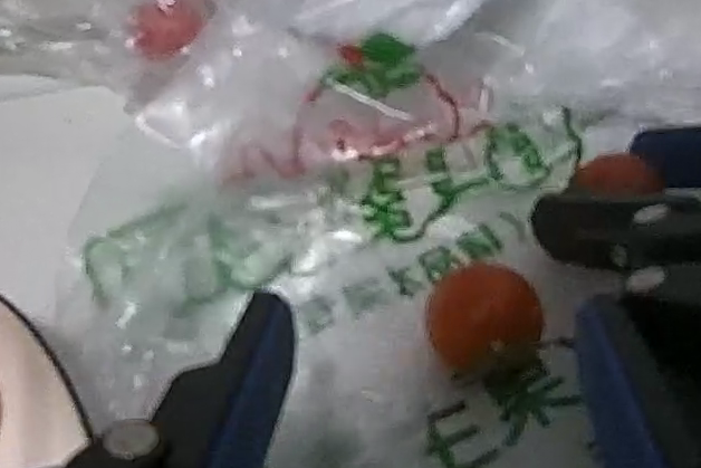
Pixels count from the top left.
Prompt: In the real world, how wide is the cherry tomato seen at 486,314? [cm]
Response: 2.7

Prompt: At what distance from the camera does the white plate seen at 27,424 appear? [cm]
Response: 13.0

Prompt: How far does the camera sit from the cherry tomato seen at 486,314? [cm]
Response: 15.0

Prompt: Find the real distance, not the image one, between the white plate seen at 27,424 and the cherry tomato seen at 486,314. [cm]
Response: 11.2

